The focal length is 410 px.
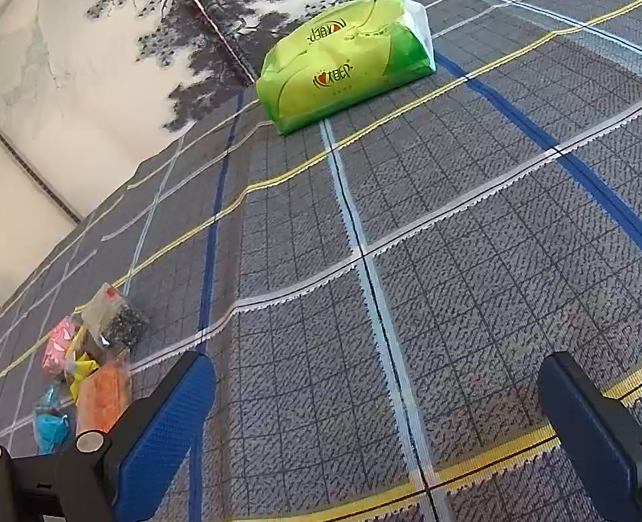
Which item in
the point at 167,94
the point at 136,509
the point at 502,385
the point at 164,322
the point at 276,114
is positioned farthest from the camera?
the point at 167,94

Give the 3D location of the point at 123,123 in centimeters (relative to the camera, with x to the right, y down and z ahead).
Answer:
(-37.2, -24.5, 66.3)

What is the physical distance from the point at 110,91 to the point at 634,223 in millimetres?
762

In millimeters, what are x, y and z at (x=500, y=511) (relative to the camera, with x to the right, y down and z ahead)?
(48, 73, 92)

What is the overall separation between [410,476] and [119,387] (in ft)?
0.601

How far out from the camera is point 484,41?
0.264 m

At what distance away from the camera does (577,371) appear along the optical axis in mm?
84

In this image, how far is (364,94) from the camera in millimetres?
284

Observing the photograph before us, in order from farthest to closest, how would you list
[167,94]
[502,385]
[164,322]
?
[167,94], [164,322], [502,385]

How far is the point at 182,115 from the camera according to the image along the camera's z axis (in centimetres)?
66.7

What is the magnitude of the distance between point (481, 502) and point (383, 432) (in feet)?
0.138

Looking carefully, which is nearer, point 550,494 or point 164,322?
point 550,494

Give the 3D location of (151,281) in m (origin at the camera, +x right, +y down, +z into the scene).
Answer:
(-0.133, 0.017, 0.301)

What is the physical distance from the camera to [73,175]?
71.6cm

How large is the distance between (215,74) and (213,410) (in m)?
0.602

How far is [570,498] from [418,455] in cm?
5.0

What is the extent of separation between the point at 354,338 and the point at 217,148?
31.5 centimetres

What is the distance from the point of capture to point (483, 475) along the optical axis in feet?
0.334

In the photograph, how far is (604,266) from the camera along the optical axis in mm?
117

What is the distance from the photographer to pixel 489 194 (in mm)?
169

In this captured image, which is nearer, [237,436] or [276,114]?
[237,436]

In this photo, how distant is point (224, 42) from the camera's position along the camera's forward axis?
590 millimetres

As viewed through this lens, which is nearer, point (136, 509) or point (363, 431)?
point (136, 509)
